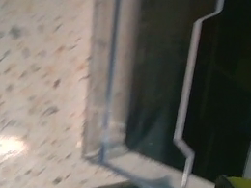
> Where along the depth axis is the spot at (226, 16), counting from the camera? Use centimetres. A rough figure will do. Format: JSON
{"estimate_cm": 14}
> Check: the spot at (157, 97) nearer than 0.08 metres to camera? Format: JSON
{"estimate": false}
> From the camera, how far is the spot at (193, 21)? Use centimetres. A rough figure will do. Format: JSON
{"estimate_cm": 14}
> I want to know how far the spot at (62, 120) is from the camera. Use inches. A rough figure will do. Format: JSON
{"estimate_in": 6}
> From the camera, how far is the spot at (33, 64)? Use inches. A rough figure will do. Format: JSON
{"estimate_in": 6}
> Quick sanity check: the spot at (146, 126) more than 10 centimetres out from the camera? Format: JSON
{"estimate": true}
